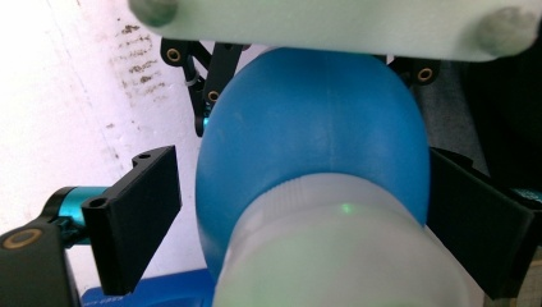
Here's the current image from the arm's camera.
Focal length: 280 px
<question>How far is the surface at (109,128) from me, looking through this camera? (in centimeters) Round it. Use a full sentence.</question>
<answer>The surface at (109,128) appears at a camera distance of 28 cm.</answer>
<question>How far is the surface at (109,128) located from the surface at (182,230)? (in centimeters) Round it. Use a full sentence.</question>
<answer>As the crow flies, the surface at (109,128) to the surface at (182,230) is 13 cm.</answer>
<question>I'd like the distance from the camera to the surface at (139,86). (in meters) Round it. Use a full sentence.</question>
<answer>The surface at (139,86) lies at roughly 0.27 m from the camera.</answer>
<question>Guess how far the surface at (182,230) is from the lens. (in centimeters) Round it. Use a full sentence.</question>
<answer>The z-distance from the camera to the surface at (182,230) is 31 cm.</answer>
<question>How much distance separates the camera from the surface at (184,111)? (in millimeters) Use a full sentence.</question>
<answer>The distance between the lens and the surface at (184,111) is 276 mm.</answer>
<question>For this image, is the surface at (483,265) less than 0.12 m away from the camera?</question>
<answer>Yes.</answer>
